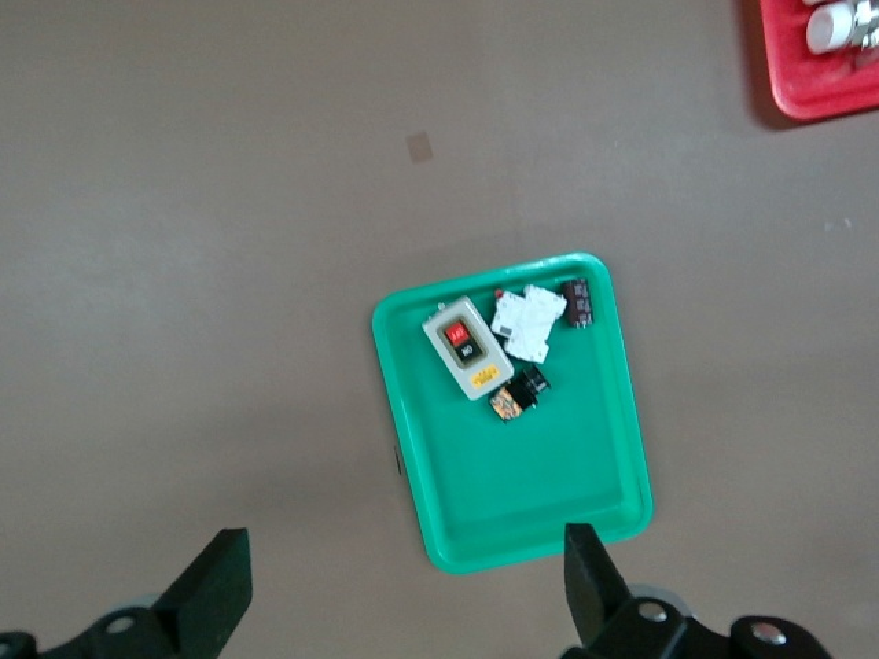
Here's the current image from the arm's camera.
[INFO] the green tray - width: 26.6 cm.
